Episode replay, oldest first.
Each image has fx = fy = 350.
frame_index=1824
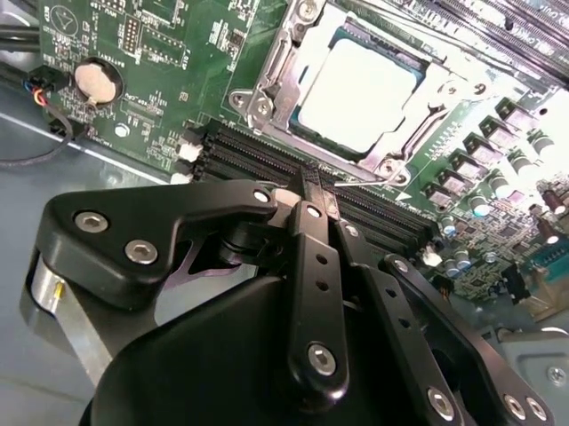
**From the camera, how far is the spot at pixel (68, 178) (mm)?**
179 mm

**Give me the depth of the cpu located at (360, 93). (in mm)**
154 mm

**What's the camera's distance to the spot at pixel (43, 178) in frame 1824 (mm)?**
173 mm

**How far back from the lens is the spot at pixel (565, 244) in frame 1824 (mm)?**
198 mm

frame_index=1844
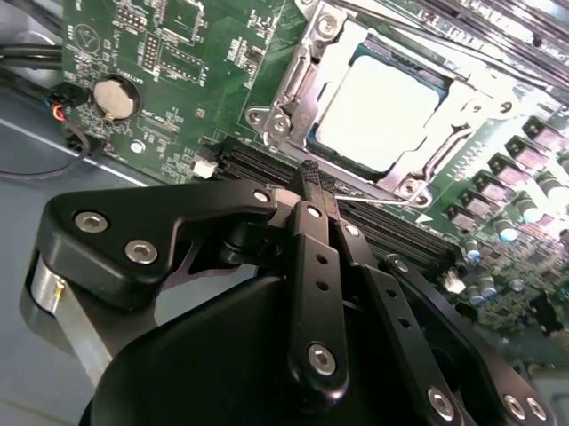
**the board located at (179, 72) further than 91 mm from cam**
yes

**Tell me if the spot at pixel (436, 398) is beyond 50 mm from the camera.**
yes

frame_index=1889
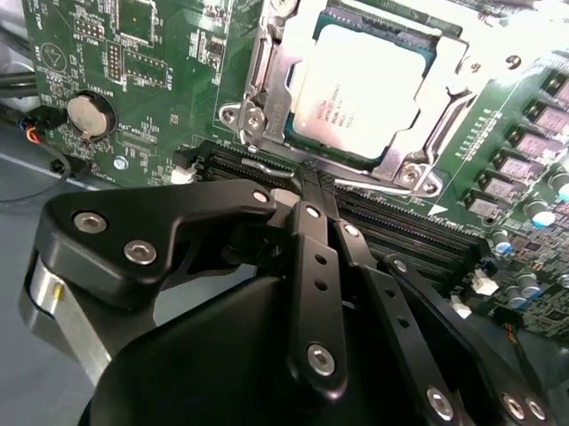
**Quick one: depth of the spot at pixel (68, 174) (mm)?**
176 mm

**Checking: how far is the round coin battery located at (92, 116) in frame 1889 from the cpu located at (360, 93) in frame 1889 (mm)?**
123 mm

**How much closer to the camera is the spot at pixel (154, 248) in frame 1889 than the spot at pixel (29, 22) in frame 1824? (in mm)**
100 mm

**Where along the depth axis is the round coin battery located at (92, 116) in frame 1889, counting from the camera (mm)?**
165 mm

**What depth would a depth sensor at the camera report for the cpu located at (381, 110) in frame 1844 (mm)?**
149 mm

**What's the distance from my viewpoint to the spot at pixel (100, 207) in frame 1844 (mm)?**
76 mm

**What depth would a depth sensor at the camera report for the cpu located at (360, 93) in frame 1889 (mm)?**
130 mm

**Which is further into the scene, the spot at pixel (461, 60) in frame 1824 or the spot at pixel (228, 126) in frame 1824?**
the spot at pixel (228, 126) in frame 1824

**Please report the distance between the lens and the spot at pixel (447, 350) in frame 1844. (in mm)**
94 mm

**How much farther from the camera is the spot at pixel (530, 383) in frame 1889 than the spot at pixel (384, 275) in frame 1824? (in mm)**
62 mm

